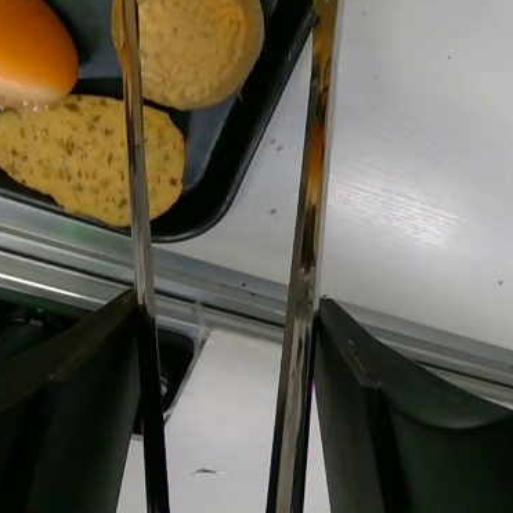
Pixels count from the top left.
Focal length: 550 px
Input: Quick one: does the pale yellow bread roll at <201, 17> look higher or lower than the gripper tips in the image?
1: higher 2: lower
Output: 1
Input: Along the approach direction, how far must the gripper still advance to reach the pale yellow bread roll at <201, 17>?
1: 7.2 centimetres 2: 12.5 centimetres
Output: 2
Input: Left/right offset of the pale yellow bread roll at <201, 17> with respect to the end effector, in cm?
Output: left 1.4 centimetres
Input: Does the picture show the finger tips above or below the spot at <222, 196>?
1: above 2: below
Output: 2
